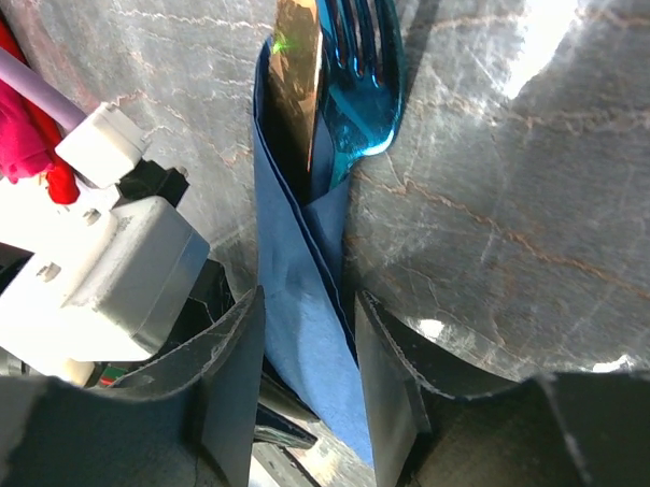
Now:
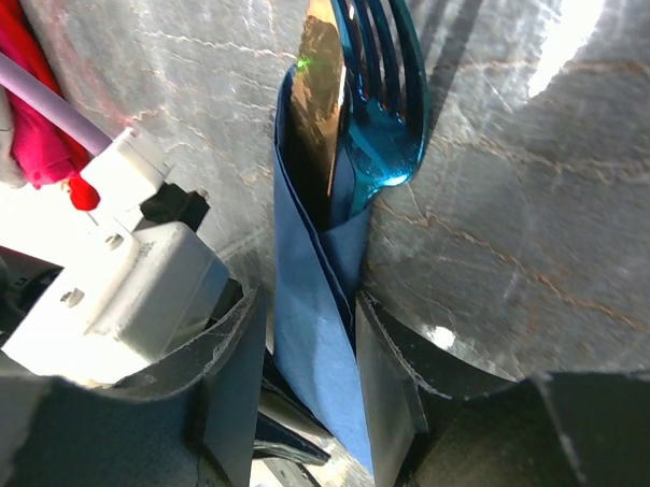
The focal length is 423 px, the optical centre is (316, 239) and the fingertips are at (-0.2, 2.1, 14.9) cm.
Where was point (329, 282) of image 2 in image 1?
[313, 255]
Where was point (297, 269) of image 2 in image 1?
[279, 245]
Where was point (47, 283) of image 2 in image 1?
[21, 267]
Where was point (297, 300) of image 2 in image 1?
[280, 277]
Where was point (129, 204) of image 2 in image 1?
[107, 182]
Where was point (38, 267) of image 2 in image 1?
[14, 253]
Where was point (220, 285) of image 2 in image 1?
[200, 260]
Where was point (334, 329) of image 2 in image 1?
[318, 304]
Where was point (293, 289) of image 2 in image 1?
[276, 267]
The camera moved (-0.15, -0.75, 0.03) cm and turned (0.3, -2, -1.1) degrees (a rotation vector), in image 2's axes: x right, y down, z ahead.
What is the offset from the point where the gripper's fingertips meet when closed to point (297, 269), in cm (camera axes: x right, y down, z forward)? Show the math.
Match in image 1: (279, 245)
Lens distortion: small
Without the rotation = (279, 245) rotated by (-0.3, 2, 1.1) degrees = (294, 247)
Disparity in y = 247 - 269 = -22 px
Pixels from centre = 247 - 239 = 8 px
Depth = (focal length * move down - pixels from centre * move ahead) / disparity = (423 * (-0.75) - 8 * 0.03) / (-22) = (-317.25 - 0.24) / (-22) = -317.49 / (-22) = 14.4 cm
Right of the camera = (x - centre x) * depth / focal length = (297 - 316) * 14.4 / 423 = -0.6 cm
Down from the camera = (y - centre y) * depth / focal length = (269 - 239) * 14.4 / 423 = 1.0 cm
From the fingertips = (right, down, depth) - fingertips = (-0.6, 1.0, 14.4) - (-0.2, 2.1, 14.9) = (-0.4, -1.1, -0.5) cm
Between the fingers? maybe
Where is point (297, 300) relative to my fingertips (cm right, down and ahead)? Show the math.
Match in image 1: (280, 277)
Lens distortion: small
Without the rotation = (280, 277) rotated by (-0.3, 2, 1.1) degrees = (294, 279)
Disparity in y = 279 - 300 = -21 px
Pixels from centre = 279 - 239 = 40 px
Depth = (focal length * move down - pixels from centre * move ahead) / disparity = (423 * (-0.75) - 40 * 0.03) / (-21) = (-317.25 - 1.2) / (-21) = -318.45 / (-21) = 15.2 cm
Right of the camera = (x - centre x) * depth / focal length = (297 - 316) * 15.2 / 423 = -0.7 cm
Down from the camera = (y - centre y) * depth / focal length = (300 - 239) * 15.2 / 423 = 2.2 cm
From the fingertips = (right, down, depth) - fingertips = (-0.7, 2.2, 15.2) - (-0.2, 2.1, 14.9) = (-0.5, 0.1, 0.3) cm
Between the fingers? yes
